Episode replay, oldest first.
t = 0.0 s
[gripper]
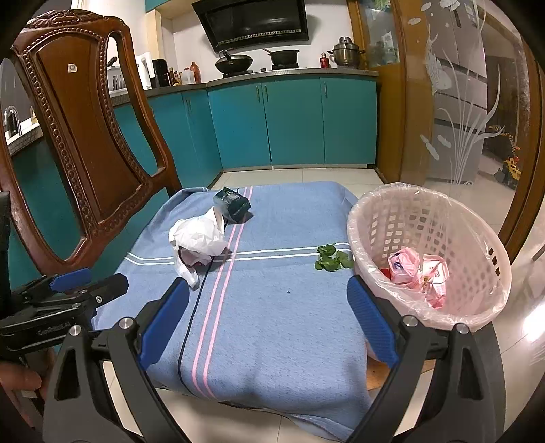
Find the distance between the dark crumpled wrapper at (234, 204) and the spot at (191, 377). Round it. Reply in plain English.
Roughly 11 in.

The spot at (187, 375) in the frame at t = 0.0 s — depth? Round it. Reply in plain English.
About 7 in from the camera.

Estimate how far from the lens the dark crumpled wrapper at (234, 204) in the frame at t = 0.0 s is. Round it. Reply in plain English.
Roughly 15 in.

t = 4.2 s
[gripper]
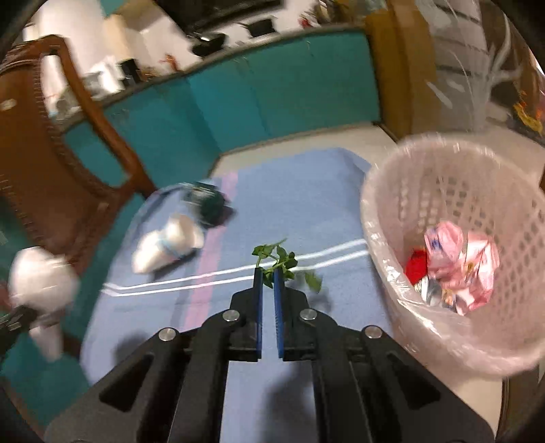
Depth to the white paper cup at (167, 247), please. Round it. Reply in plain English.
Approximately 9 in.

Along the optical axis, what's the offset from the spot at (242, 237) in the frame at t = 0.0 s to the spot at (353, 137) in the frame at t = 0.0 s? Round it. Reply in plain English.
The spot at (353, 137) in the frame at t = 0.0 s sits 40 in further back.

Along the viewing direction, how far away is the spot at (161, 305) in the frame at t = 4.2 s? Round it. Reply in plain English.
Somewhere near 8 in.

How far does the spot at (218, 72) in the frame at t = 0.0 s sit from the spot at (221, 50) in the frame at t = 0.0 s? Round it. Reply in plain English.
Around 9 in, point to point.

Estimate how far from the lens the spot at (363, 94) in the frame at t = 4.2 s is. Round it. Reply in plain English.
About 44 in from the camera.

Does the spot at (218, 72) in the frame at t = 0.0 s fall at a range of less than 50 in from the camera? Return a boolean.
false

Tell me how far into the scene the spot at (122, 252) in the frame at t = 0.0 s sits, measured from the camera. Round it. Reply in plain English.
About 14 in from the camera.

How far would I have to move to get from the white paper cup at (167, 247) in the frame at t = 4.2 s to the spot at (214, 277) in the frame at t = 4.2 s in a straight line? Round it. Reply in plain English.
Roughly 3 in in a straight line.

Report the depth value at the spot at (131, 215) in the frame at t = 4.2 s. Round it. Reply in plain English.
Depth: 15 in.

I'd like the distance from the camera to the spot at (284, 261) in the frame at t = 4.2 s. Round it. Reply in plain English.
The camera is 5 in from the spot at (284, 261) in the frame at t = 4.2 s.

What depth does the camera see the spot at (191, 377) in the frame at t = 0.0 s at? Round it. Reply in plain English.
Roughly 7 in from the viewpoint.

